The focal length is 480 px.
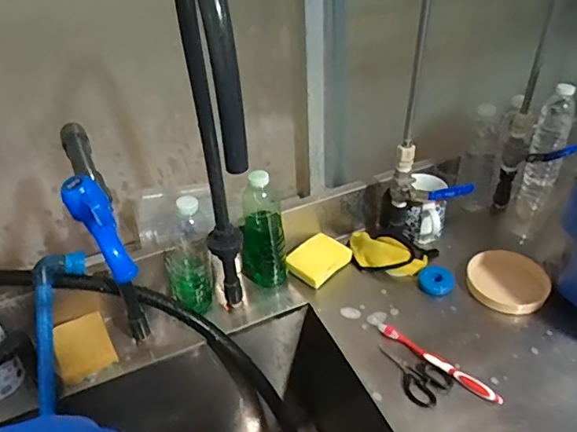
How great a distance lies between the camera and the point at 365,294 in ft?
2.595

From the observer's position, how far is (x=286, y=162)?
934 mm

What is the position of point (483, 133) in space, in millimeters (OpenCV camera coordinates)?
(341, -144, 846)

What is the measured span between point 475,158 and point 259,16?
47.5 cm

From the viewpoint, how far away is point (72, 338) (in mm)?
714

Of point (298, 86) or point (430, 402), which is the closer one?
point (430, 402)

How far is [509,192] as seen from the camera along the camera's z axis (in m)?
0.941

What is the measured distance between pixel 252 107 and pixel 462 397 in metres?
0.580

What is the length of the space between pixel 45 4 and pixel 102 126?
0.614ft

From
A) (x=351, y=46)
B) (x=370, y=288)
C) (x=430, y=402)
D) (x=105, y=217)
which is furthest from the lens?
(x=351, y=46)

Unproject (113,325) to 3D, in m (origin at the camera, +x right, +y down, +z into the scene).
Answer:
(-0.277, 0.174, 0.764)

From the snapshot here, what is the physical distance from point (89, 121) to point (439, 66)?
29.24 inches

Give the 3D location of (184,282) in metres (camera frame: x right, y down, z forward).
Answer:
(-0.160, 0.102, 0.741)

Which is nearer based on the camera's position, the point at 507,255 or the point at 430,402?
the point at 430,402

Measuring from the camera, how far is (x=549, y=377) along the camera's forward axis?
0.658 meters

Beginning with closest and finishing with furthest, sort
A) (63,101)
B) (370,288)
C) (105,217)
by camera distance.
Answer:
1. (105,217)
2. (63,101)
3. (370,288)

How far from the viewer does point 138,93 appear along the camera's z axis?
2.471 feet

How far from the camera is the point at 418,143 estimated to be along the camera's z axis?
98.6 centimetres

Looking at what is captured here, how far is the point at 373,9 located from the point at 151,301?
30.79 inches

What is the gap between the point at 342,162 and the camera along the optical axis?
37.60 inches

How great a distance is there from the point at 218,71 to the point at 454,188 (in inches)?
20.10

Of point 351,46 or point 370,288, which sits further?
point 351,46

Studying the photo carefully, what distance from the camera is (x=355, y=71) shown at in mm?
1258
